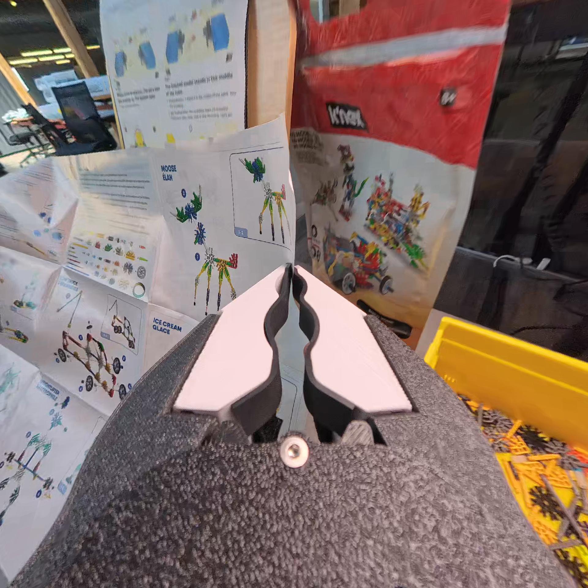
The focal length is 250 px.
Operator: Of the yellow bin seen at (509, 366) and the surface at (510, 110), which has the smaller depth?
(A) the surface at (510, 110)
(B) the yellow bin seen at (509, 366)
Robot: (B)
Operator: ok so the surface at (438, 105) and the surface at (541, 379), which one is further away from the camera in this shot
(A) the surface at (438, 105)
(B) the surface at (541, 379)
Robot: (B)
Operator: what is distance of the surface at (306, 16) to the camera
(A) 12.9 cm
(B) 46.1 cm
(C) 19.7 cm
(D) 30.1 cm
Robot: (C)
